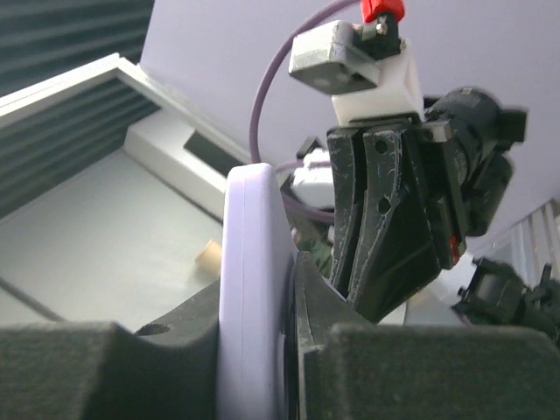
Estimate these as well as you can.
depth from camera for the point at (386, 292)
21.7 cm

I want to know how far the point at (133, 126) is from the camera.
358.0 cm

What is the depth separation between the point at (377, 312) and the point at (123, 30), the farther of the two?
272.3 cm

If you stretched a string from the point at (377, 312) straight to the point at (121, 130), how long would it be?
380.7 cm

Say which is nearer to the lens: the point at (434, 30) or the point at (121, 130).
the point at (434, 30)

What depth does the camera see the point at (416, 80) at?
21.0 cm

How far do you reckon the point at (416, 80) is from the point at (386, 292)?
12.1 cm

